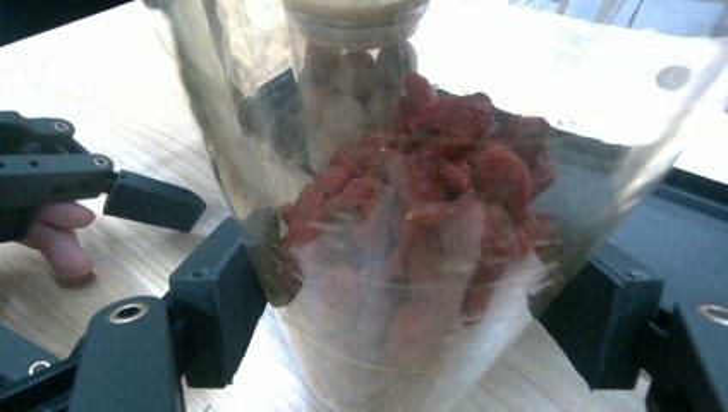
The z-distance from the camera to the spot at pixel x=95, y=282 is 15 cm.
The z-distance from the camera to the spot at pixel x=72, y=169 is 14 cm.
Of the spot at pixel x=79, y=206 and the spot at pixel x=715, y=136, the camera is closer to the spot at pixel x=79, y=206.
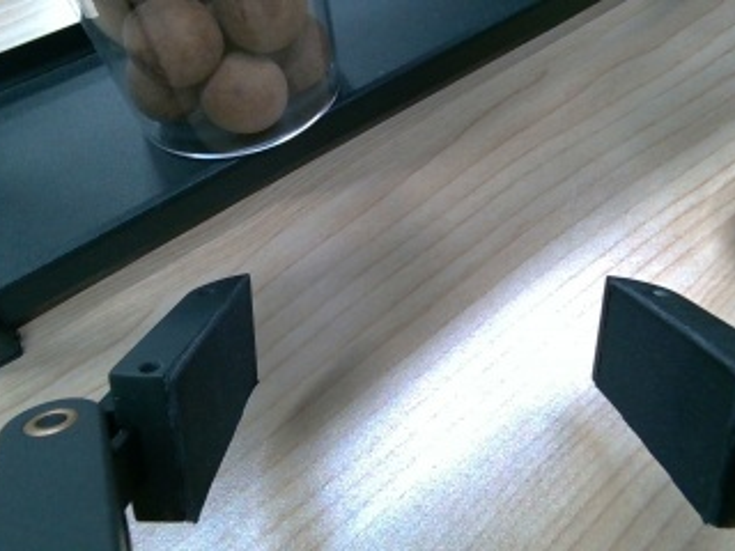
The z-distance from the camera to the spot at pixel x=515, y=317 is 11 cm.
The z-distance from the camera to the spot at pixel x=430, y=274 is 12 cm.
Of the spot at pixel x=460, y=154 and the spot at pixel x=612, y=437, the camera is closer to the spot at pixel x=612, y=437.
